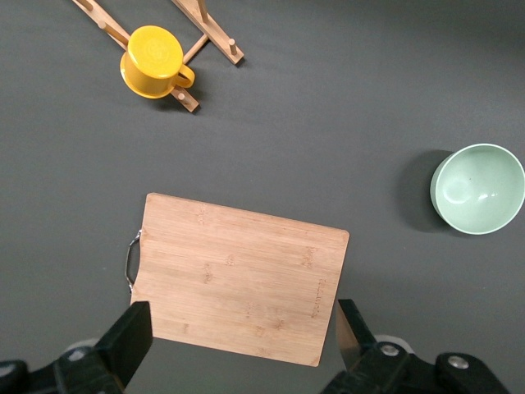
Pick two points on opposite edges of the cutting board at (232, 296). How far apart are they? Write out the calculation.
Real size ≈ 24.3 cm
Endpoints: (222, 350), (248, 212)
Size in the image = √((248 − 222)² + (350 − 212)²) = 140 px
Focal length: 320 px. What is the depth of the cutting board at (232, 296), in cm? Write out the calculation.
Depth = focal length × real size ÷ size in the image = 320 × 24.3 ÷ 140 = 55.5 cm
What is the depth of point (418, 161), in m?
0.519
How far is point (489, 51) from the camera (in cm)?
50.1
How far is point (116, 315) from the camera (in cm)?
54.2
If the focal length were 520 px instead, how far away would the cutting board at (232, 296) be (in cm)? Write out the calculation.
Depth = focal length × real size ÷ size in the image = 520 × 24.3 ÷ 140 = 90.3 cm
